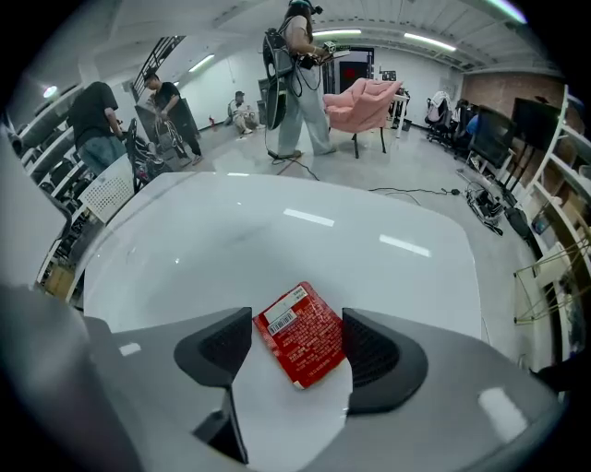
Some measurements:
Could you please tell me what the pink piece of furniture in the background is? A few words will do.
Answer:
A pink armchair
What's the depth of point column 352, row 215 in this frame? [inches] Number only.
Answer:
6.6
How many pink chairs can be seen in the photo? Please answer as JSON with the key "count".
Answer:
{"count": 1}
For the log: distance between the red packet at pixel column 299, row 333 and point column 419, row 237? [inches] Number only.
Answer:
6.6
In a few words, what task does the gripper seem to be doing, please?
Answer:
Picking up a red packet from a white table
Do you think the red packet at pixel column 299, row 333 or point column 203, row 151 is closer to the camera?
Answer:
red packet at pixel column 299, row 333
